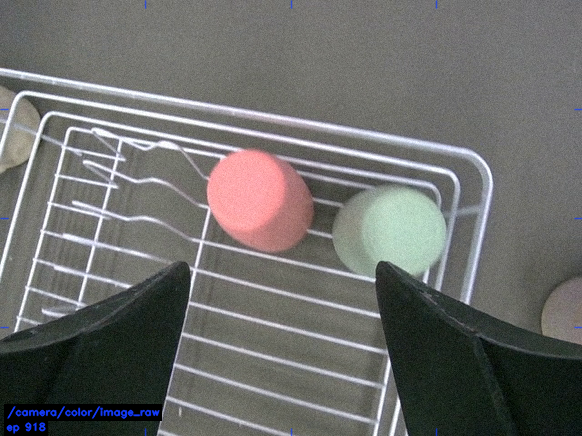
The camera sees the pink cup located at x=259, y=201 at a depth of 22 cm.
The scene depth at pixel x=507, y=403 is 6 cm.
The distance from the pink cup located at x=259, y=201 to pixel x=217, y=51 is 23 cm.
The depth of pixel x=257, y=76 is 36 cm.
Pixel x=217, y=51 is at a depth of 37 cm.
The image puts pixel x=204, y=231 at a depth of 35 cm.
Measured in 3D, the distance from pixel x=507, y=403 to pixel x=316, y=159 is 30 cm.
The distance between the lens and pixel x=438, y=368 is 9 cm.
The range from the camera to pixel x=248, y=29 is 37 cm.
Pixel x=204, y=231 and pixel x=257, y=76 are 17 cm apart.
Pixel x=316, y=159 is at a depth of 35 cm.
